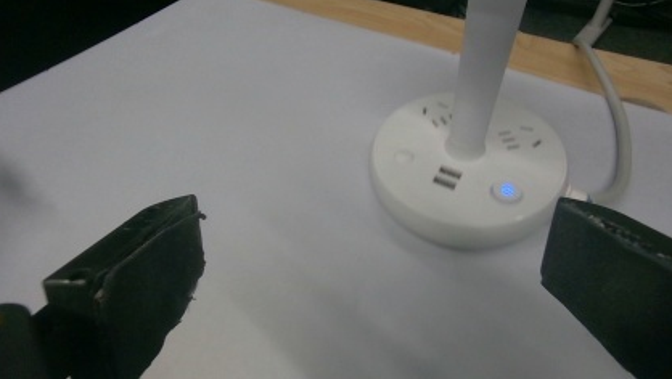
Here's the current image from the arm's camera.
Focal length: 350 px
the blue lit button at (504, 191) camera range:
192 millimeters
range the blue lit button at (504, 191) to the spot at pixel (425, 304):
75 millimeters
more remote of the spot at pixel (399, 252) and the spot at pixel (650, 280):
The spot at pixel (399, 252)
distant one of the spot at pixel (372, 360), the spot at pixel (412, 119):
The spot at pixel (412, 119)
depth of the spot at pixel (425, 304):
190 millimeters
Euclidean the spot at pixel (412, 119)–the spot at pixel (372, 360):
152 millimeters
